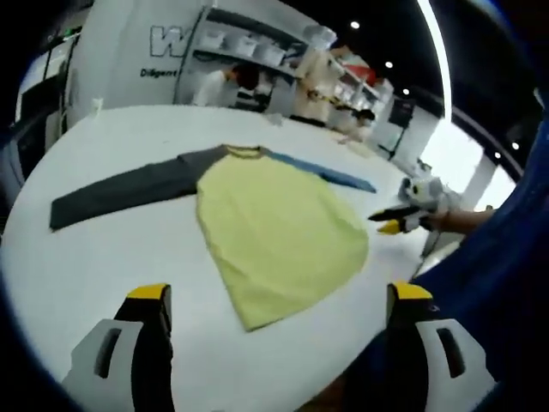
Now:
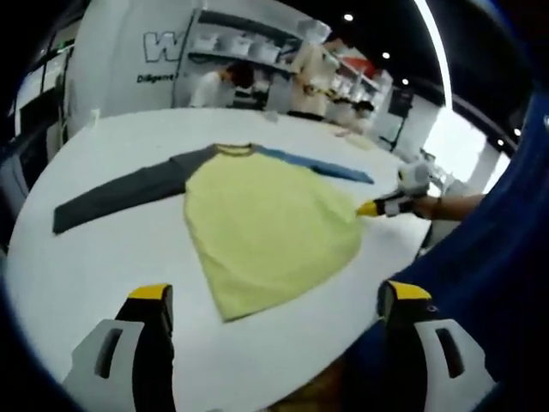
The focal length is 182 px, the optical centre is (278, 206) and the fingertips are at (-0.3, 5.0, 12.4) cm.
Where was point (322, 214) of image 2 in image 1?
[331, 222]
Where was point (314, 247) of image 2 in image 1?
[325, 255]
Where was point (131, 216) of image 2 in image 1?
[139, 215]
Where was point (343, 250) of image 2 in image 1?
[353, 259]
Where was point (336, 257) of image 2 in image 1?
[347, 266]
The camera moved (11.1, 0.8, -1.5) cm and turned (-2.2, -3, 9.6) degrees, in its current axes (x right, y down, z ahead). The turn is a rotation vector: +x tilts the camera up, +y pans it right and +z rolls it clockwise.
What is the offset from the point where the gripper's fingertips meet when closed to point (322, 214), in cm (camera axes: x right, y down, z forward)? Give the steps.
Same point in image 1: (331, 222)
Lens distortion: too large to triangulate
Depth ≈ 37.2 cm
Right of the camera = (x - centre x) * depth / focal length = (322 - 278) * 37.2 / 182 = 9.0 cm
Down from the camera = (y - centre y) * depth / focal length = (214 - 206) * 37.2 / 182 = 1.6 cm
From the fingertips = (right, down, depth) - fingertips = (9.0, 1.6, 37.2) - (-0.3, 5.0, 12.4) = (9.3, -3.4, 24.8) cm
Between the fingers? no
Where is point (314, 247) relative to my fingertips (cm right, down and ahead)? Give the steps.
Same point in image 1: (325, 255)
Lens distortion: too large to triangulate
Depth ≈ 29.1 cm
Right of the camera ≈ 5.9 cm
Down from the camera ≈ 6.8 cm
From the fingertips = (right, down, depth) - fingertips = (5.9, 6.8, 29.1) - (-0.3, 5.0, 12.4) = (6.2, 1.8, 16.7) cm
Between the fingers? no
